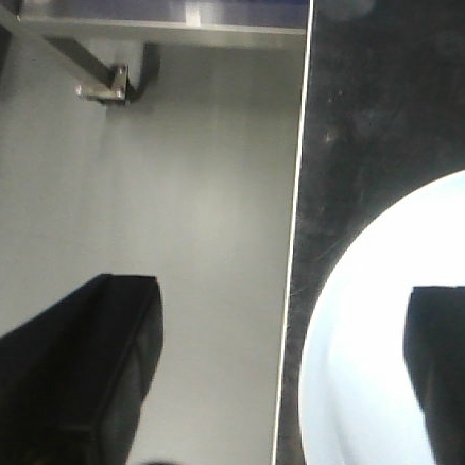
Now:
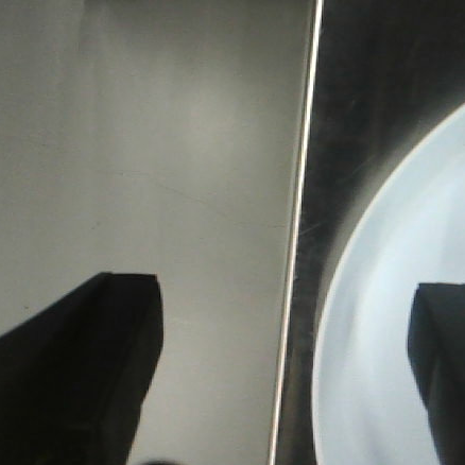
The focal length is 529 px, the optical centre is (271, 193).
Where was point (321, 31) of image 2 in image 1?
[301, 165]
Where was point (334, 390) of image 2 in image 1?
[315, 401]
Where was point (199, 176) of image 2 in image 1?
[205, 269]
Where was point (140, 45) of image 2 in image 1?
[154, 152]
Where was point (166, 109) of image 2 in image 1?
[176, 208]
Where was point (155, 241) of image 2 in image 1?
hidden
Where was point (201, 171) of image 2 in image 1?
[207, 264]
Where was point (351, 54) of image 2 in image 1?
[320, 179]
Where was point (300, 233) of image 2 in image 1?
[291, 294]
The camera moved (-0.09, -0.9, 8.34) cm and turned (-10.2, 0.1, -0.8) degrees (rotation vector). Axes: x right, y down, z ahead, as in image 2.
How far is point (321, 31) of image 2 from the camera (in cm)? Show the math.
In image 1: (301, 165)
Lens distortion: small
With the camera's turn undone = (301, 165) rotated by (10.2, -0.1, 0.8) degrees = (302, 69)
Parallax in y = 69 − 31 = 38 px
Pixels from centre = 69 − 193 = -124 px
Depth = (focal length × move down − pixels from centre × move ahead) ÷ parallax = (529 × (-0.9) − (-124) × 8.34) ÷ 38 = (-476.1 − (-1034.16)) ÷ 38 = 558.06 ÷ 38 = 14.7 cm
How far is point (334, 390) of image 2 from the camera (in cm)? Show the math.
In image 1: (315, 401)
Lens distortion: small
With the camera's turn undone = (315, 401) rotated by (10.2, -0.1, 0.8) degrees = (310, 299)
Parallax in y = 299 − 390 = -91 px
Pixels from centre = 299 − 193 = 106 px
Depth = (focal length × move down − pixels from centre × move ahead) ÷ parallax = (529 × (-0.9) − 106 × 8.34) ÷ (-91) = (-476.1 − 884.04) ÷ (-91) = -1360.14 ÷ (-91) = 14.9 cm
